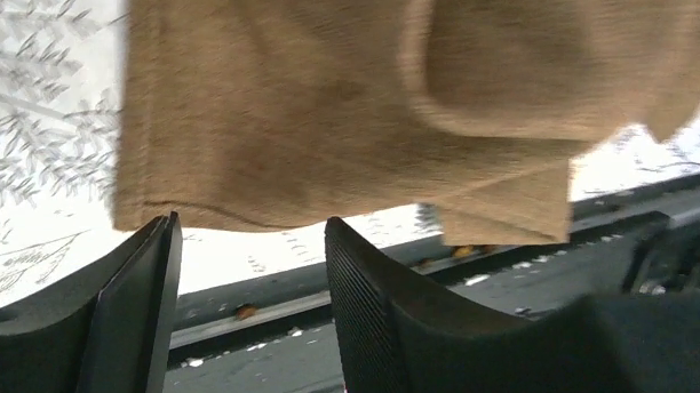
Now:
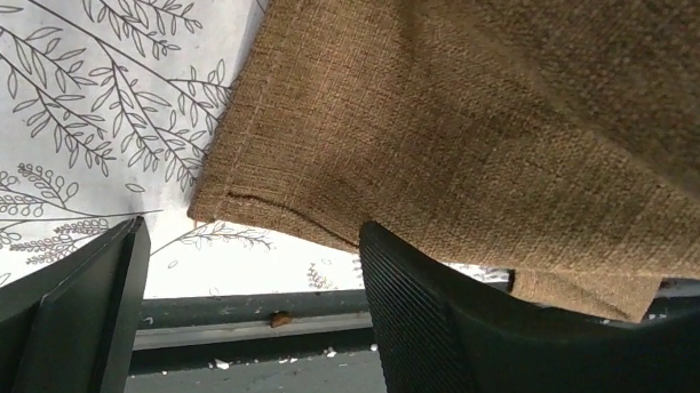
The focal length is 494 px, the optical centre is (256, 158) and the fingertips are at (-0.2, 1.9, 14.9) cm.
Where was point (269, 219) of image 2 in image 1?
[189, 219]
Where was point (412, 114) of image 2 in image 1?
[279, 100]
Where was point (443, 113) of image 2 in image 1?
[298, 93]
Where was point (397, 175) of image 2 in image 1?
[280, 155]
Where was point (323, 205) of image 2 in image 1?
[231, 196]
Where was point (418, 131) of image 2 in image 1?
[286, 114]
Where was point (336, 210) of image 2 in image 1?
[242, 198]
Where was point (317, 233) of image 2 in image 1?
[234, 222]
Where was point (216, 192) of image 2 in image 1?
[132, 203]
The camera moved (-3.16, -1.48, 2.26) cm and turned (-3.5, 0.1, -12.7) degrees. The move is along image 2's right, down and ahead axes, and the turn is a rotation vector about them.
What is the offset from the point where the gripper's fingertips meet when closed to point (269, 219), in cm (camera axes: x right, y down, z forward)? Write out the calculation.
Match in image 1: (189, 219)
Lens distortion: small
With the camera's turn undone = (189, 219) rotated by (3.5, -0.1, 12.7) degrees = (180, 173)
Parallax in x = 180 − 269 = -89 px
Pixels from centre = 180 − 256 = -76 px
Depth = (focal length × move right − pixels from centre × move ahead) ÷ parallax = (494 × (-3.16) − (-76) × 2.26) ÷ (-89) = (-1561.04 − (-171.76)) ÷ (-89) = -1389.28 ÷ (-89) = 15.6 cm
Right of the camera = (x − centre x) × depth ÷ focal length = (269 − 256) × 15.6 ÷ 494 = 0.4 cm
Down from the camera = (y − centre y) × depth ÷ focal length = (219 − 158) × 15.6 ÷ 494 = 1.9 cm
Offset = (right, down, depth) − fingertips = (0.4, 1.9, 15.6) − (-0.2, 1.9, 14.9) = (0.6, 0.0, 0.7) cm
Between the fingers? yes
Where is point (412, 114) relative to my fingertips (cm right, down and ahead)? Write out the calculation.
Match in image 1: (279, 100)
Lens distortion: small
With the camera's turn undone = (279, 100) rotated by (3.5, -0.1, 12.7) degrees = (294, 76)
Parallax in x = 294 − 412 = -118 px
Pixels from centre = 294 − 256 = 38 px
Depth = (focal length × move right − pixels from centre × move ahead) ÷ parallax = (494 × (-3.16) − 38 × 2.26) ÷ (-118) = (-1561.04 − 85.88) ÷ (-118) = -1646.92 ÷ (-118) = 14.0 cm
Right of the camera = (x − centre x) × depth ÷ focal length = (412 − 256) × 14.0 ÷ 494 = 4.4 cm
Down from the camera = (y − centre y) × depth ÷ focal length = (114 − 158) × 14.0 ÷ 494 = -1.2 cm
Offset = (right, down, depth) − fingertips = (4.4, -1.2, 14.0) − (-0.2, 1.9, 14.9) = (4.6, -3.1, -0.9) cm
Between the fingers? no
